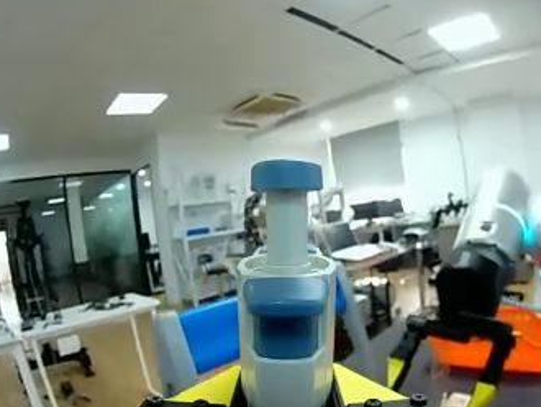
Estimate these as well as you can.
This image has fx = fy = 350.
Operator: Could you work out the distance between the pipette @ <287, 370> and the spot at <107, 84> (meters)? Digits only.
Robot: 3.69
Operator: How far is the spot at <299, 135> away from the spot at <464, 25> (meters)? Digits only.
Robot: 3.82
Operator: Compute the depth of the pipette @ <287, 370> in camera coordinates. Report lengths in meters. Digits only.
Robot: 0.08
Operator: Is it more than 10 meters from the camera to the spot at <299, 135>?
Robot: nope
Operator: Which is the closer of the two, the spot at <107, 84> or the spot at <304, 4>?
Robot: spot at <304, 4>
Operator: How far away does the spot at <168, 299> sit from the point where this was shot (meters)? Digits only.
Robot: 5.25
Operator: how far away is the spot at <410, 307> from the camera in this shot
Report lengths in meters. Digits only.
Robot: 3.21
